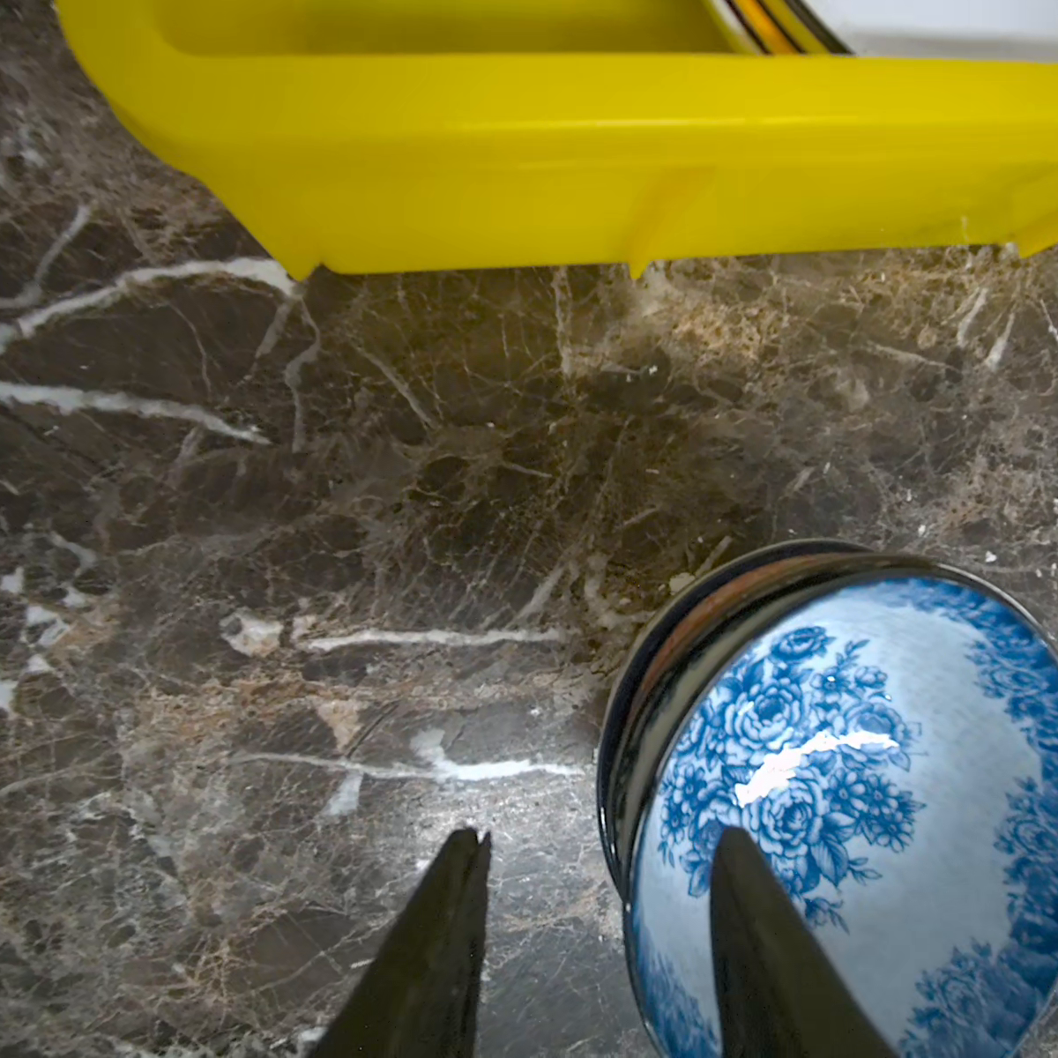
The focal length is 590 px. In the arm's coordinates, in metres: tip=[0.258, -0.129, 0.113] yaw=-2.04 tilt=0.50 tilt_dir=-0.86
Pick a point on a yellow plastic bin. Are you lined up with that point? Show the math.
Yellow plastic bin: pixel (401, 134)
Spot straight below the gripper: (525, 687)
Offset right in the image ≈ -0.030 m
Offset up in the image ≈ 0.109 m
Image right, in the arm's axes = (cos(yaw), sin(yaw)) = (cos(-2.04), sin(-2.04)) = (-0.452, -0.892)
Image up, in the arm's axes = (-sin(yaw), cos(yaw)) = (0.892, -0.452)
Move = offset right · image right + offset up · image up = -0.030 · (-0.452, -0.892) + 0.109 · (0.892, -0.452) = (0.111, -0.023) m
Target = tip + move = (0.258, -0.129) + (0.111, -0.023) = (0.369, -0.152) m
Length of the move = √(0.111² + (-0.023)²) = 0.113 m
Lined up (within 0.02 m)? 0.113 ≥ 0.02, so no
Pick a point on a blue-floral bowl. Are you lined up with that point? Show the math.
Blue-floral bowl: pixel (847, 703)
Spot straight below the gripper: (525, 687)
Offset right in the image ≈ 0.074 m
Offset up in the image ≈ 0.009 m, ignoring height (the point only appears below the landing spot because of the viewpoint)
Image right, in the arm's axes = (cos(yaw), sin(yaw)) = (cos(-2.04), sin(-2.04)) = (-0.452, -0.892)
Image up, in the arm's axes = (-sin(yaw), cos(yaw)) = (0.892, -0.452)
Move = offset right · image right + offset up · image up = 0.074 · (-0.452, -0.892) + 0.009 · (0.892, -0.452) = (-0.025, -0.070) m
Target = tip + move = (0.258, -0.129) + (-0.025, -0.070) = (0.233, -0.199) m
Length of the move = √((-0.025)² + (-0.070)²) = 0.074 m
Lined up (within 0.02 m)? 0.074 ≥ 0.02, so no
